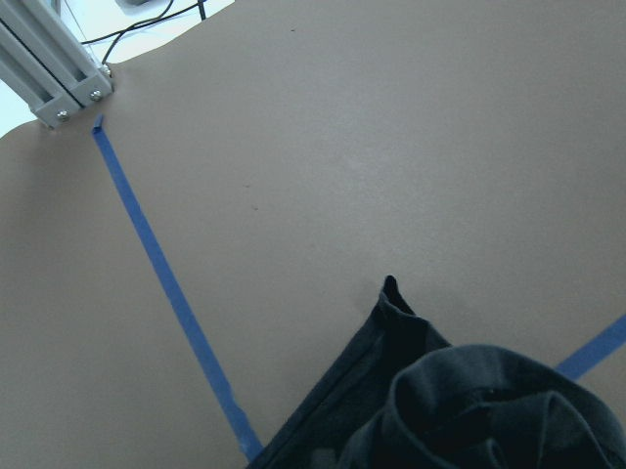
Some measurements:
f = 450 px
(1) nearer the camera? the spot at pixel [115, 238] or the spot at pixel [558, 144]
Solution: In the comparison between the spot at pixel [115, 238] and the spot at pixel [558, 144], the closer to the camera is the spot at pixel [558, 144].
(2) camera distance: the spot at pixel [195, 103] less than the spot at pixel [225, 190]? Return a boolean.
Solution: false
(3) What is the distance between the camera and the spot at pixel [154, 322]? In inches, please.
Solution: The scene depth at the spot at pixel [154, 322] is 11.2 inches.
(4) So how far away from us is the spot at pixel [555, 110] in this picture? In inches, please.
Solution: From the viewpoint of this photo, the spot at pixel [555, 110] is 11.5 inches away.
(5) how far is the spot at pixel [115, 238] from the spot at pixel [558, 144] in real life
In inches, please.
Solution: Taking depth into account, the spot at pixel [558, 144] and the spot at pixel [115, 238] are 11.9 inches apart.
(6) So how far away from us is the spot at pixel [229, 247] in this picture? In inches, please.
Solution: The camera is separated from the spot at pixel [229, 247] by 11.8 inches.
